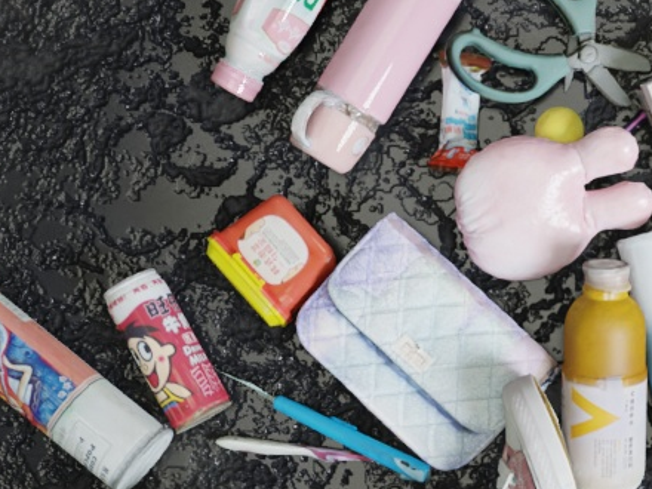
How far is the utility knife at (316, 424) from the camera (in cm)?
113.9
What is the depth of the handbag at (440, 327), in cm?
111.4
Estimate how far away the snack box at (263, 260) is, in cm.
112.3
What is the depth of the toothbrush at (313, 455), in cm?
115.6
